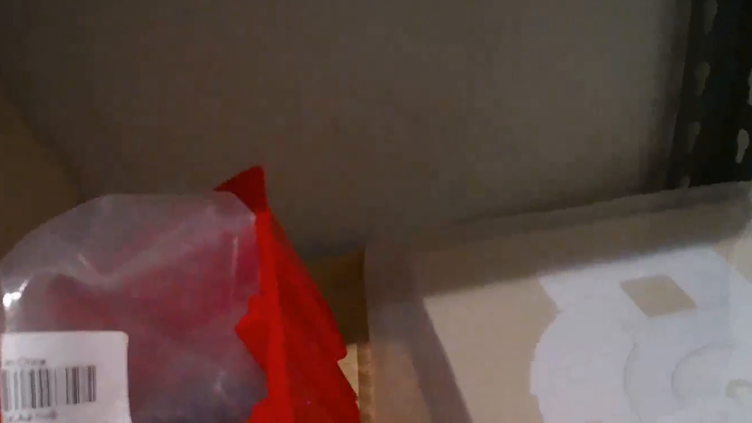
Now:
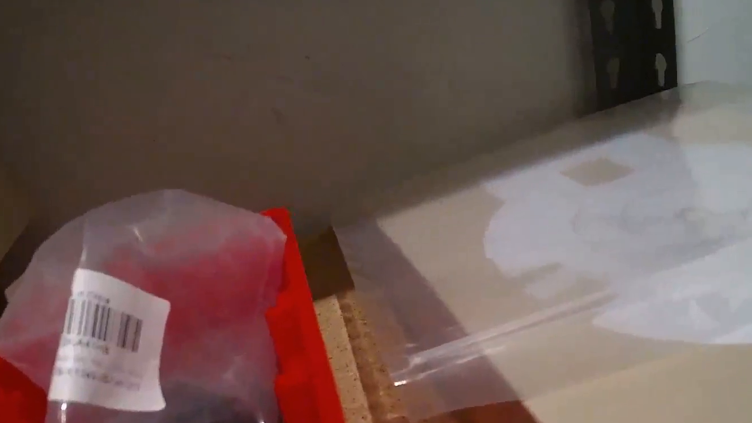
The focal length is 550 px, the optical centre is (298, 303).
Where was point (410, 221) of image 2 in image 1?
[458, 311]
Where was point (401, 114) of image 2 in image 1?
[464, 143]
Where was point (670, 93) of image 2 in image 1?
[747, 188]
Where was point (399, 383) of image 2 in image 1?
out of view
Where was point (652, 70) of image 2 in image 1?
[733, 145]
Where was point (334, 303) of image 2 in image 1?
[352, 355]
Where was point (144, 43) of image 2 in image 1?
[206, 35]
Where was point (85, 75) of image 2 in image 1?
[138, 60]
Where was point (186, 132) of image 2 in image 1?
[237, 133]
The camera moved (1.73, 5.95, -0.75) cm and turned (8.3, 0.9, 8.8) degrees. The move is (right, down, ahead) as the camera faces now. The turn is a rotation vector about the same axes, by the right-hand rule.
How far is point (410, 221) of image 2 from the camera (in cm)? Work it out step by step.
In image 1: (458, 311)
Lens distortion: small
Without the rotation = (458, 311) rotated by (-8.3, -0.9, -8.8) degrees = (456, 367)
Shift in y = 367 - 221 = 146 px
Pixels from centre = 367 - 303 = 64 px
Depth = (focal length · move down - pixels from centre · move ahead) / shift = (550 · 5.95 - 64 · (-0.75)) / 146 = (3272.5 - (-48)) / 146 = 3320.5 / 146 = 22.7 cm
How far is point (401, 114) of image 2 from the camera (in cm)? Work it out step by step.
In image 1: (464, 143)
Lens distortion: small
Without the rotation = (464, 143) rotated by (-8.3, -0.9, -8.8) degrees = (430, 205)
Shift in y = 205 - 114 = 91 px
Pixels from centre = 205 - 303 = -98 px
Depth = (focal length · move down - pixels from centre · move ahead) / shift = (550 · 5.95 - (-98) · (-0.75)) / 91 = (3272.5 - 73.5) / 91 = 3199 / 91 = 35.2 cm
